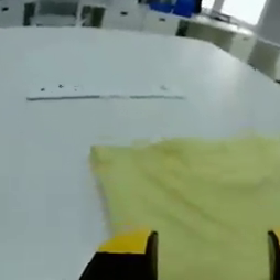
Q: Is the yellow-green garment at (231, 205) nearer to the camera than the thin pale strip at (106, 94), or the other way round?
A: The yellow-green garment
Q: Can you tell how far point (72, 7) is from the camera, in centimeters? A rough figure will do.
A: 182 centimetres
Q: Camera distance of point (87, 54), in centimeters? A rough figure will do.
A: 55 centimetres
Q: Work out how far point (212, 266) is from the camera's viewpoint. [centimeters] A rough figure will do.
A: 16 centimetres
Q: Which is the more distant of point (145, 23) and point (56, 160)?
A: Point (145, 23)
